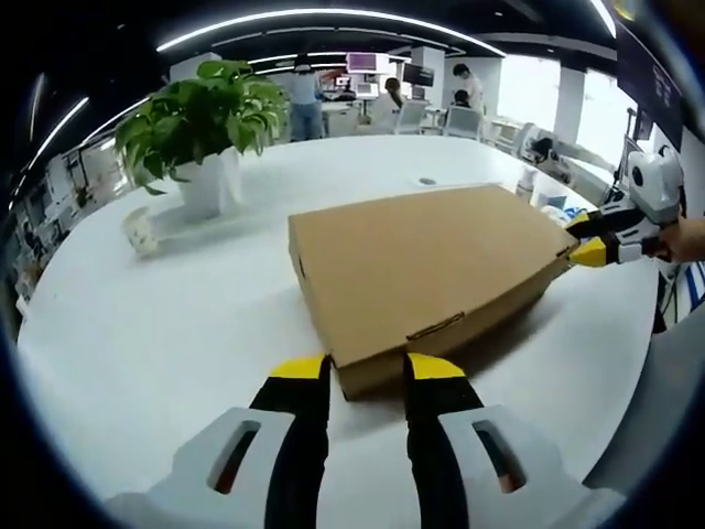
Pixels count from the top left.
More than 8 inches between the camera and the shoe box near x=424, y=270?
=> no
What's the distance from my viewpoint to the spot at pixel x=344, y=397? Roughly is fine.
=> ~7 inches
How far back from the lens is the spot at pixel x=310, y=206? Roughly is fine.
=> ~16 inches
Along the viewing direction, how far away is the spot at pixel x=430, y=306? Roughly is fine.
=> ~5 inches
